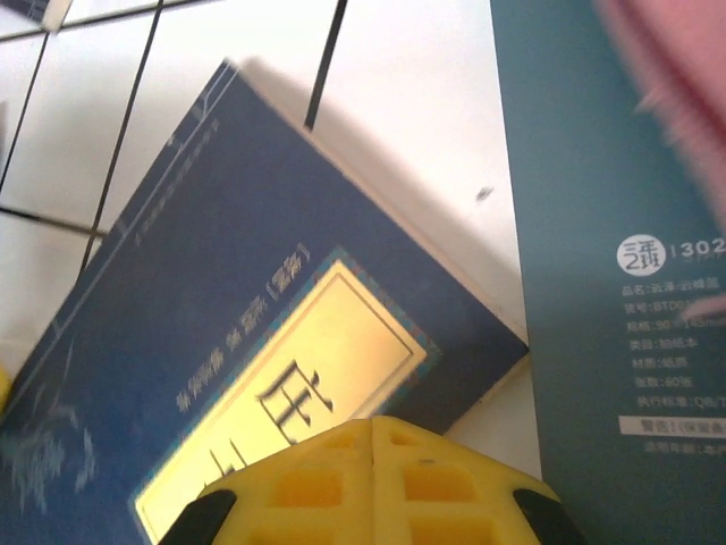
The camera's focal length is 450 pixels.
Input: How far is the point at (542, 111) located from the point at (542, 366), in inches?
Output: about 1.9 inches
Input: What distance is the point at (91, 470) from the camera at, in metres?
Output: about 0.134 metres
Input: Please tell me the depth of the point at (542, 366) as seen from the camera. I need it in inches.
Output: about 3.1 inches
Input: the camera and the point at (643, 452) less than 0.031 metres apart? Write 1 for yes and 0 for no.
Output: 0
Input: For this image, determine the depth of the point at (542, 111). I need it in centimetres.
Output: about 8.5 centimetres
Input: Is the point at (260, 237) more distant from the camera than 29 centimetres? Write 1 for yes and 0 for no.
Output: 0
